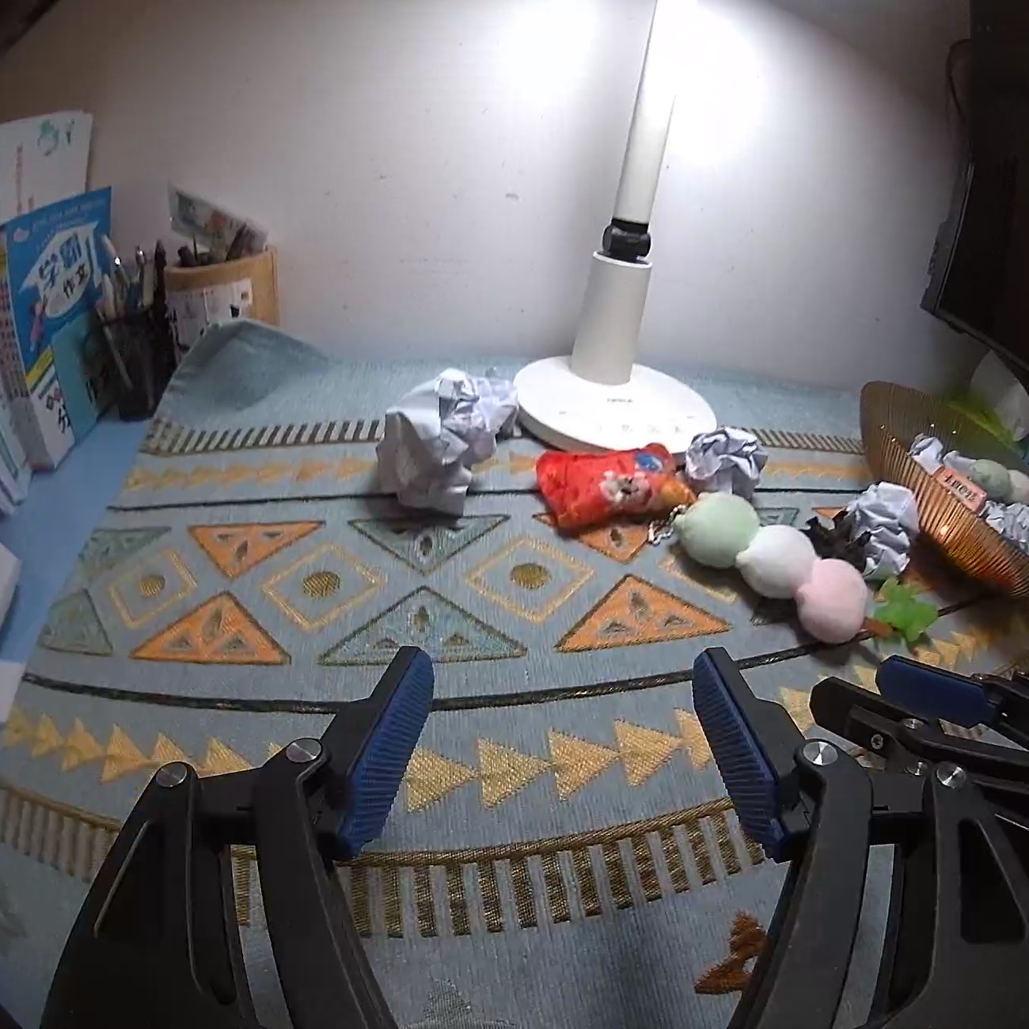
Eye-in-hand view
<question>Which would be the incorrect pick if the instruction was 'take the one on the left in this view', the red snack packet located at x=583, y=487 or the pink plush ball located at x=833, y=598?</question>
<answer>the pink plush ball</answer>
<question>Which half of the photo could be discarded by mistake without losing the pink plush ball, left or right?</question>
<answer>left</answer>
